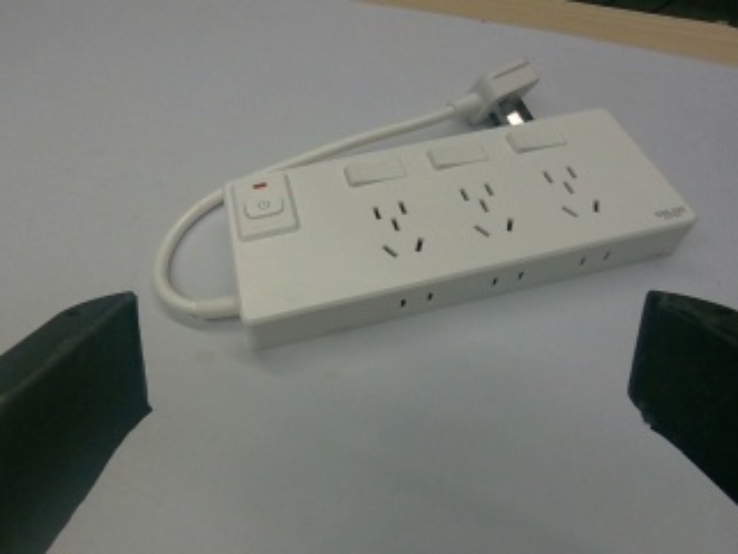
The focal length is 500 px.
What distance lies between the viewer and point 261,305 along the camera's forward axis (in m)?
0.212

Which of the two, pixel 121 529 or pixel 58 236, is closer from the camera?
pixel 121 529

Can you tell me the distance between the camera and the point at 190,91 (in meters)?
0.336

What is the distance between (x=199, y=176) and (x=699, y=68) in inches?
13.15

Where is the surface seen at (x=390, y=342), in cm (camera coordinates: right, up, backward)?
(1.0, -3.0, -22.9)

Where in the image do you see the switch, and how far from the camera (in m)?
(264, 208), 0.238 m

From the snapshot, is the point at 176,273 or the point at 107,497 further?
the point at 176,273

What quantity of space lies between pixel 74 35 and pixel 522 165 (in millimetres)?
357

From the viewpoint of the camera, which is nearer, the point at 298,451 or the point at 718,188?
the point at 298,451

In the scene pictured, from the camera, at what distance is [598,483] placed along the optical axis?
19.5 centimetres

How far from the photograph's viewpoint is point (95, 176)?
11.40 inches

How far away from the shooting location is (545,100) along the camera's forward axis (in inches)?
12.87

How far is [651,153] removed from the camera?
11.80 inches

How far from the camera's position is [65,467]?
0.067 metres

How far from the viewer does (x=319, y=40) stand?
0.369 metres

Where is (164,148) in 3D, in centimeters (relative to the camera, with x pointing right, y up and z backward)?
(-12.7, 7.9, -30.3)

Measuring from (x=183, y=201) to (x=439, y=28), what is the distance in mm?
233

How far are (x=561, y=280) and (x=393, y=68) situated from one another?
0.633 feet
